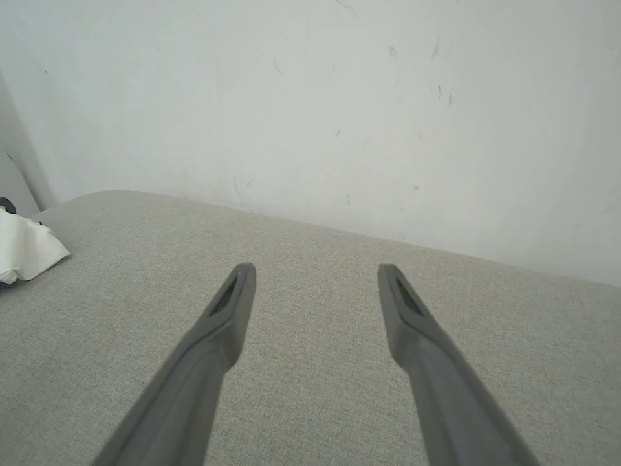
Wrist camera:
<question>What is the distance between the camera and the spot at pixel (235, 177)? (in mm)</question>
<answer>723mm</answer>
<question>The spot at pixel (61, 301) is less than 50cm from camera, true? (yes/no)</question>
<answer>yes</answer>
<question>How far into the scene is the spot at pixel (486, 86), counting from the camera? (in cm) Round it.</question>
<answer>46cm</answer>
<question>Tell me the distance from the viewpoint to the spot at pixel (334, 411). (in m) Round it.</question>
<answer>0.25m</answer>
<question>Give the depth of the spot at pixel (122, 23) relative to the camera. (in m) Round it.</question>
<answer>0.64m</answer>
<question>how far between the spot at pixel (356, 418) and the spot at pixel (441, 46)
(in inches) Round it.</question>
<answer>19in</answer>
